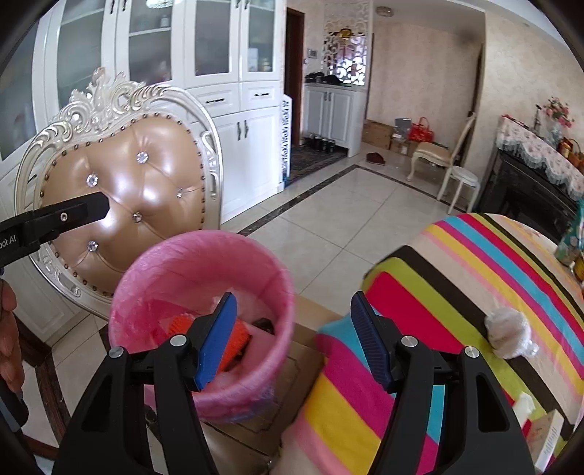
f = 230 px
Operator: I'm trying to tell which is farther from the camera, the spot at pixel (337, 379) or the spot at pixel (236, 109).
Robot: The spot at pixel (236, 109)
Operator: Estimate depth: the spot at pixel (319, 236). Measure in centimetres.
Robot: 157 centimetres
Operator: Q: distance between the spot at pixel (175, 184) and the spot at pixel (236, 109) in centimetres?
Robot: 108 centimetres
